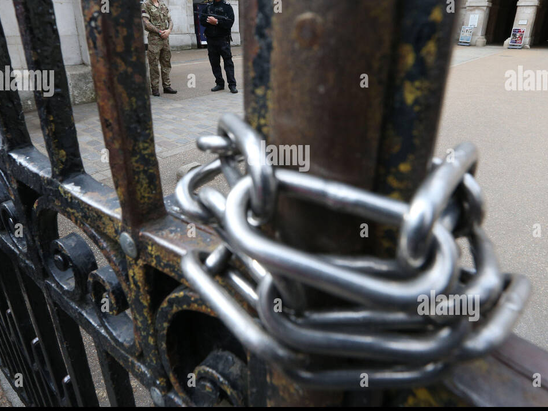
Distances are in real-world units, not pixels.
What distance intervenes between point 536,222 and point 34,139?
5.67 meters

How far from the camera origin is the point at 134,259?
75 centimetres

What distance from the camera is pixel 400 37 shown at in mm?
315

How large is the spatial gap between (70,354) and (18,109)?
0.75 m

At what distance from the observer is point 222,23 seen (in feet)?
25.5

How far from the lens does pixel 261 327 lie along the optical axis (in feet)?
1.22

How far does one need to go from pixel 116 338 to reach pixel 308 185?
2.63 ft

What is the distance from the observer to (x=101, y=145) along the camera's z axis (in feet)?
16.2

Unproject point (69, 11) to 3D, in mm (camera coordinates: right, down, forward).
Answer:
(-3703, -3524, 6794)

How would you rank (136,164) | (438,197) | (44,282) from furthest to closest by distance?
1. (44,282)
2. (136,164)
3. (438,197)

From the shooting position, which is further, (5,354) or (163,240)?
(5,354)

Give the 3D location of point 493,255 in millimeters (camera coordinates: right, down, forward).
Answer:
(198, 45, 347)

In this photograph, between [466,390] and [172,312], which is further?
[172,312]

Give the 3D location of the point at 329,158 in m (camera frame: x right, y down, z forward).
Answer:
(0.05, -0.04, 0.36)

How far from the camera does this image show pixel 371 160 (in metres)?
0.36

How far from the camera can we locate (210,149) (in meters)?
0.37

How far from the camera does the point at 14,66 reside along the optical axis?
6.25 m

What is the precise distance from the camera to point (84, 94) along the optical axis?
276 inches

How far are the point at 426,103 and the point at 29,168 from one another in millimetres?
925

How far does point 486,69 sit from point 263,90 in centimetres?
1448

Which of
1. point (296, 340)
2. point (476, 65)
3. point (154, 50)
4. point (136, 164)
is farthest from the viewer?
point (476, 65)

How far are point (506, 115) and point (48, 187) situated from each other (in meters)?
7.61

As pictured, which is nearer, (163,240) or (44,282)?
(163,240)
